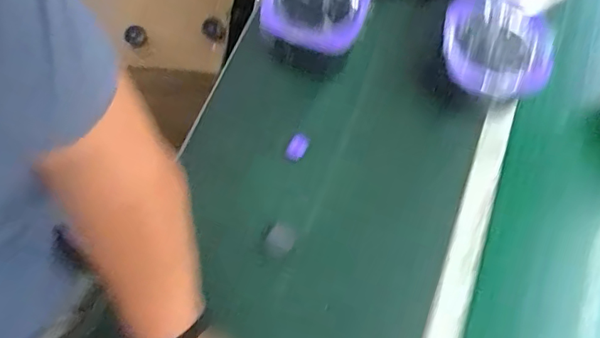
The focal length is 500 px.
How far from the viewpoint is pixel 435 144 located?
75.9cm

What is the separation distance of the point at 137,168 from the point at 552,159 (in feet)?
3.072

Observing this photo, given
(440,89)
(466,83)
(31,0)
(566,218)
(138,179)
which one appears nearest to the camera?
(31,0)

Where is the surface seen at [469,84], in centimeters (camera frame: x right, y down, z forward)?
(22.6, -11.3, 65.9)

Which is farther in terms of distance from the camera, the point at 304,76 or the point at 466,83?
the point at 304,76

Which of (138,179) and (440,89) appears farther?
(440,89)

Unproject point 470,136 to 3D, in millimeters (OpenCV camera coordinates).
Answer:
(253, -49, 739)

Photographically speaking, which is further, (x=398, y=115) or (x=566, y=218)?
(x=566, y=218)

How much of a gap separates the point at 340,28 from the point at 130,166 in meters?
0.429

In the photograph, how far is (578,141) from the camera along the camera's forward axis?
3.231 ft

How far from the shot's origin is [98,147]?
316 millimetres

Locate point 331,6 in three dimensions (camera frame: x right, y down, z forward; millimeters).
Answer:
(46, -237, 719)

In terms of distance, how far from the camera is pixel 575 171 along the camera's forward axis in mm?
990

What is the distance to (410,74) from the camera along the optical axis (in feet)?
2.499

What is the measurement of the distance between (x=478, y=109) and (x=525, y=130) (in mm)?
402

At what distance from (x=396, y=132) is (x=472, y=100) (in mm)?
121

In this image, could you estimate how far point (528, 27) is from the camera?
0.690m

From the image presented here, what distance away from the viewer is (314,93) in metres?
0.791

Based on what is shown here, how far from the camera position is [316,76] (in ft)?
2.607

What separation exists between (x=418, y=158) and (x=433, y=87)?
0.110 meters

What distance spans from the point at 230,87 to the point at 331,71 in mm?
165

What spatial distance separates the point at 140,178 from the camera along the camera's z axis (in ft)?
1.099

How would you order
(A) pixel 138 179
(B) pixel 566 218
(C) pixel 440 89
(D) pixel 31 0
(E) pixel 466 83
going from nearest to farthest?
1. (D) pixel 31 0
2. (A) pixel 138 179
3. (E) pixel 466 83
4. (C) pixel 440 89
5. (B) pixel 566 218
